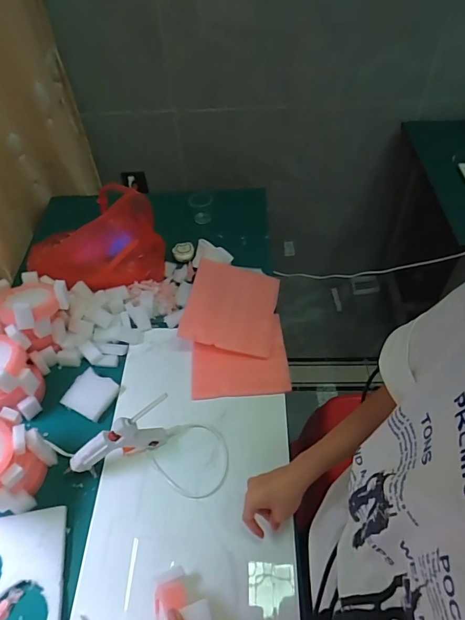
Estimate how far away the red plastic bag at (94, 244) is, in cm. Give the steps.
Edge pixels: (28, 253), (165, 253)
Physical size: about 28.0 cm
Size in pixels = 165 - 28 = 137 px
Focal length: about 410 px
Depth = focal length * physical size / size in pixels = 410 * 28.0 / 137 = 83.8 cm
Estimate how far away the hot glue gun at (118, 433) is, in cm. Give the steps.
Edge pixels: (70, 470), (166, 394)
Physical size: about 18.7 cm
Size in pixels = sqrt((166 - 70)^2 + (470 - 394)^2) = 122 px
Depth = focal length * physical size / size in pixels = 410 * 18.7 / 122 = 62.8 cm
